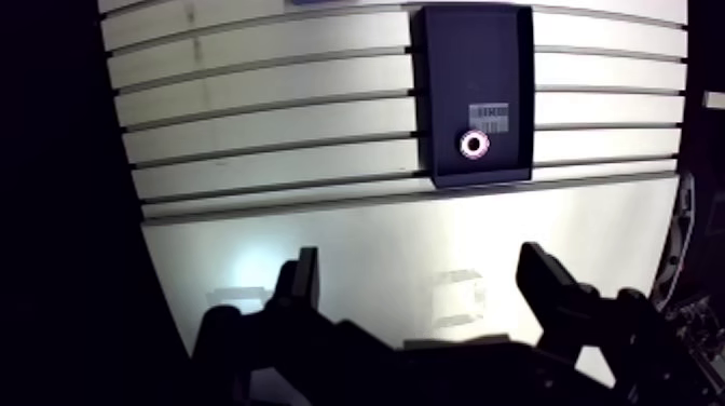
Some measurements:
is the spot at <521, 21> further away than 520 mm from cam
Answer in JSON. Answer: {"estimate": false}
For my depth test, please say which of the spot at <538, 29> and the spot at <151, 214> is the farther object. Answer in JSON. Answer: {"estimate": "spot at <151, 214>"}
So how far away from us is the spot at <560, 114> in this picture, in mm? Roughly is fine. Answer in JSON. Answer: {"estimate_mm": 467}
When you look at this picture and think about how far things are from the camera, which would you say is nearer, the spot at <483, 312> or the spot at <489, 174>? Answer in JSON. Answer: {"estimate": "spot at <489, 174>"}
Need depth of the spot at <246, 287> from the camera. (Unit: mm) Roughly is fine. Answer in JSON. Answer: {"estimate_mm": 547}
